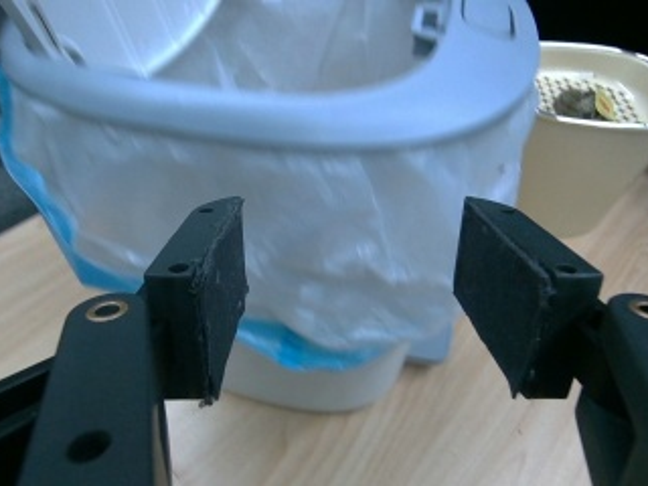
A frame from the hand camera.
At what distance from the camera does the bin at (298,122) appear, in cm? 12.8
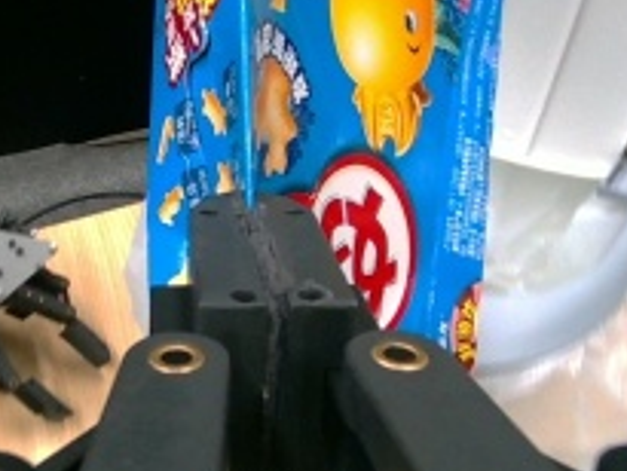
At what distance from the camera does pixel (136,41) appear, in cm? 149.4
